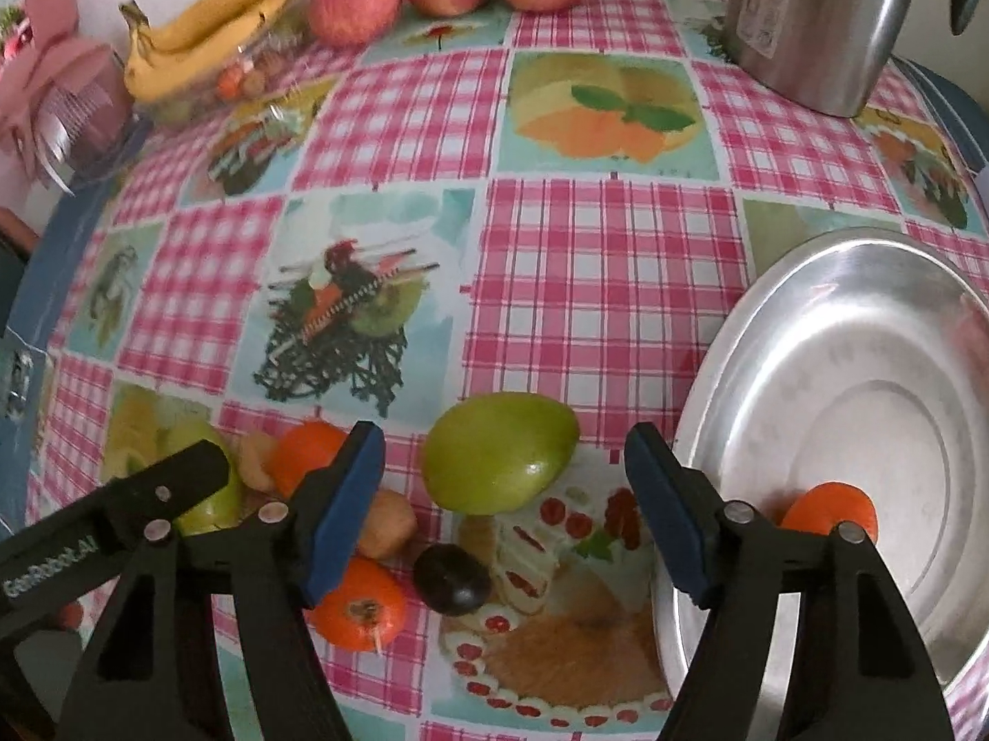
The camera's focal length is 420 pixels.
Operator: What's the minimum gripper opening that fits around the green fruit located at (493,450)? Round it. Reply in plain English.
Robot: To fit around the green fruit located at (493,450), the fingers should spread 0.05 m.
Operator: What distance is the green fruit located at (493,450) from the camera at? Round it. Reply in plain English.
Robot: The green fruit located at (493,450) lies at roughly 0.12 m from the camera.
